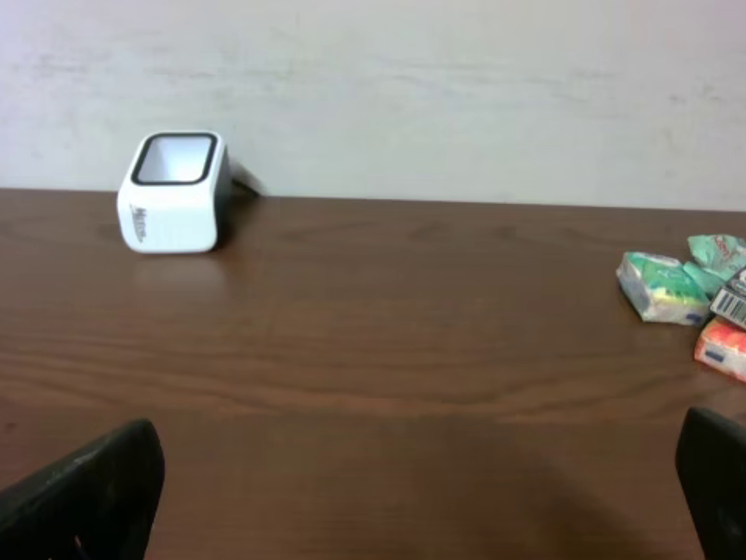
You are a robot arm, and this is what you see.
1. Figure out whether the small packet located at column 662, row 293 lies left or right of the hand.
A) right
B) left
A) right
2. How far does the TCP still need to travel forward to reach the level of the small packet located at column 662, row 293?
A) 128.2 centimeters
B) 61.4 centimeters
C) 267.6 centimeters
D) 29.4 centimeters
D) 29.4 centimeters
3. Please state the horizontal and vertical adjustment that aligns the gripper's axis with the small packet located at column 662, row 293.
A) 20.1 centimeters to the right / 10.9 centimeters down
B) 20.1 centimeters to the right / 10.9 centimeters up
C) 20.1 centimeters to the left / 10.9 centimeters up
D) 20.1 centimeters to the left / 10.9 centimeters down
A) 20.1 centimeters to the right / 10.9 centimeters down
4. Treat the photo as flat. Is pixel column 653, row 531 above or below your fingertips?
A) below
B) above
A) below
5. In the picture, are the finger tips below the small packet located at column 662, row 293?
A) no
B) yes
B) yes
